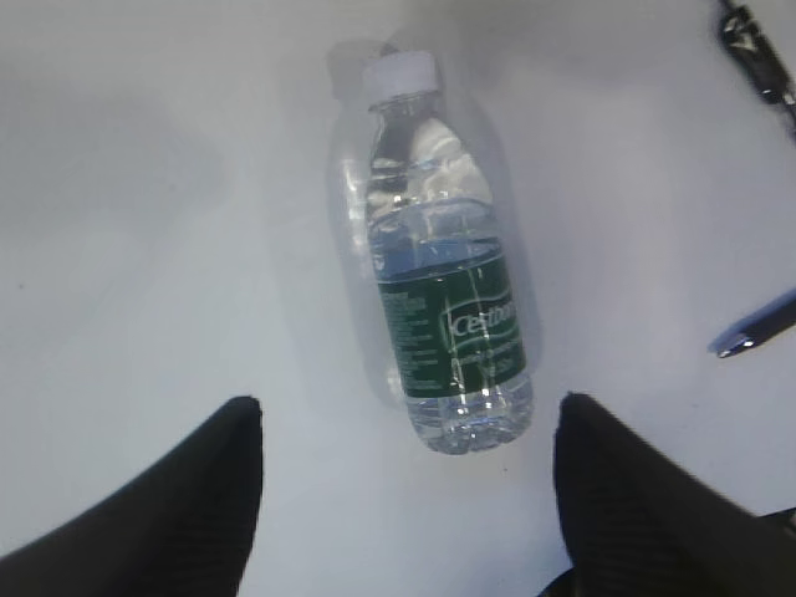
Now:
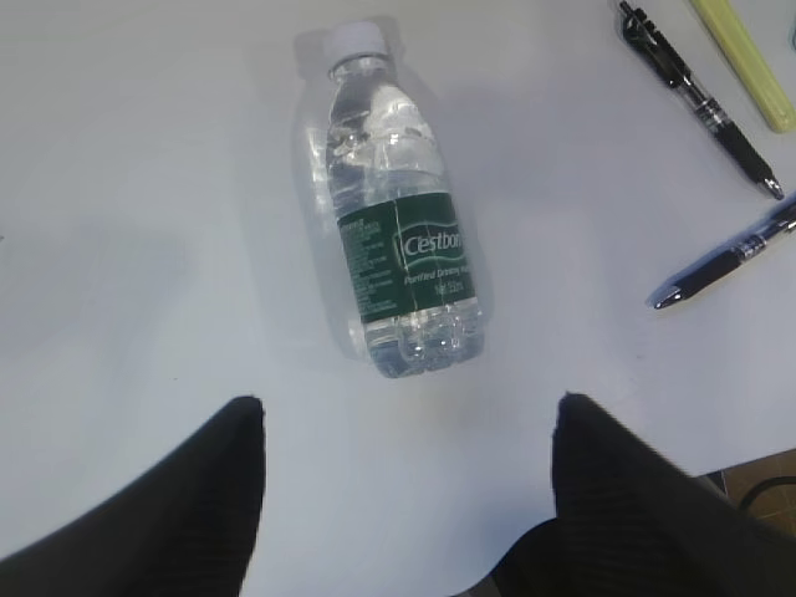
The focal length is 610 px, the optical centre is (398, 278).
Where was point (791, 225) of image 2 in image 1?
out of view
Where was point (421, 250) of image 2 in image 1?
[470, 330]
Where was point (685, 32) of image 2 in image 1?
[794, 35]
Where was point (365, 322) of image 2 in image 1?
[406, 393]
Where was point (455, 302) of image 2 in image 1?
[505, 382]
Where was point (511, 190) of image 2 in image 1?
[571, 227]
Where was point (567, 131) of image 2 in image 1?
[641, 158]
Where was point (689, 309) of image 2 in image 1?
[759, 356]
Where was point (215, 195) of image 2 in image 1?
[246, 235]
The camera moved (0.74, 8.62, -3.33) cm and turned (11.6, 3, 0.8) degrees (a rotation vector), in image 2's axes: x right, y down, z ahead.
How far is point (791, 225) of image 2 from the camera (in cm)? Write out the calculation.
In image 1: out of view, so can't triangulate
Estimated depth ≈ 35.3 cm
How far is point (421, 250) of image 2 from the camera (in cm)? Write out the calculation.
In image 1: (470, 330)
Lens distortion: small
Corrected for the turn = (470, 330) rotated by (-11.6, -3, -0.8) degrees = (441, 457)
Parallax in y = 457 − 250 = 207 px
Pixels from centre = 457 − 278 = 179 px
Depth = (focal length × move down − pixels from centre × move ahead) ÷ parallax = (610 × 8.62 − 179 × (-3.33)) ÷ 207 = (5258.2 − (-596.07)) ÷ 207 = 5854.27 ÷ 207 = 28.3 cm
